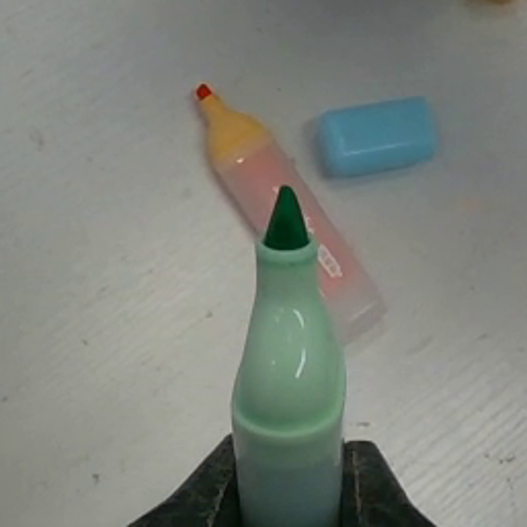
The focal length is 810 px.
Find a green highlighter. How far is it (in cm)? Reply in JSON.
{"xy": [290, 394], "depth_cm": 9.8}
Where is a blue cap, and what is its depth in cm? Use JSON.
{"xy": [390, 134], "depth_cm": 28.7}
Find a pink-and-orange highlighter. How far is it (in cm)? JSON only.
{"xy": [249, 158], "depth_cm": 27.9}
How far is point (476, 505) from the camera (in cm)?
29.8
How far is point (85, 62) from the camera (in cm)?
28.2
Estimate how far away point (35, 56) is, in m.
0.279
